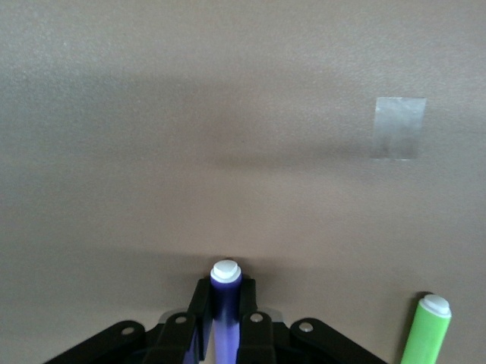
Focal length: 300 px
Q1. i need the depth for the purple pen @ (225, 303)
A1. approximately 0.144 metres

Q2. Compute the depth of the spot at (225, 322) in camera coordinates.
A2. approximately 0.149 metres

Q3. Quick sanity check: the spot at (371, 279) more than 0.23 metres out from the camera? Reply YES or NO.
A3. NO

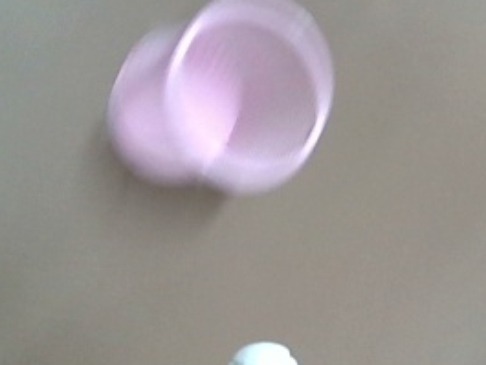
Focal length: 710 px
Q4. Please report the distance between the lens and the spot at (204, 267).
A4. approximately 0.453 metres

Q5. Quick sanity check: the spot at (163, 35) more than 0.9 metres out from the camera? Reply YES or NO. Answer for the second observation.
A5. NO

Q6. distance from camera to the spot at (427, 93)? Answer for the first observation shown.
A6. approximately 0.136 metres

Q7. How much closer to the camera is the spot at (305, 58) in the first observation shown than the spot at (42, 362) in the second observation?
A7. 0.277 metres

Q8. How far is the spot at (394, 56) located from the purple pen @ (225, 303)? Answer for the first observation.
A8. approximately 0.140 metres

